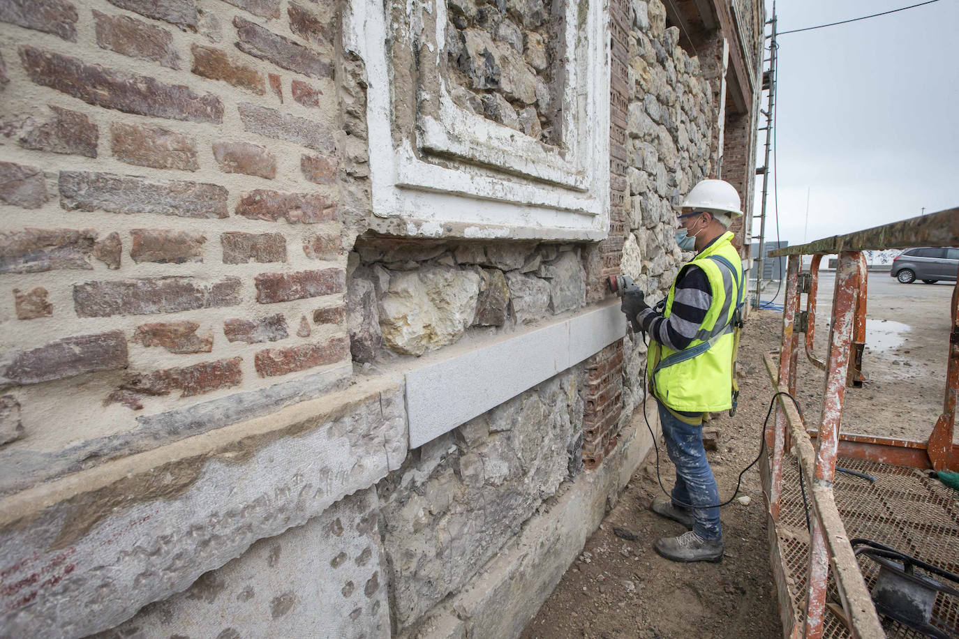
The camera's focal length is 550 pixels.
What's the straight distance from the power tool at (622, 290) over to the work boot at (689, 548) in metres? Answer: Roughly 1.26 meters
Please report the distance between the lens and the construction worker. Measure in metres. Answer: Roughly 2.42 meters
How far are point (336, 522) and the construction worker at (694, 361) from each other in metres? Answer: Roughly 1.67 meters
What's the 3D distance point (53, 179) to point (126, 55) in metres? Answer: Roughly 0.29 meters
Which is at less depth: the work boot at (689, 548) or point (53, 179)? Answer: Point (53, 179)
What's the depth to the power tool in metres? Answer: Roughly 2.76 meters
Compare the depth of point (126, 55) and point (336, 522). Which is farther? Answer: Point (336, 522)
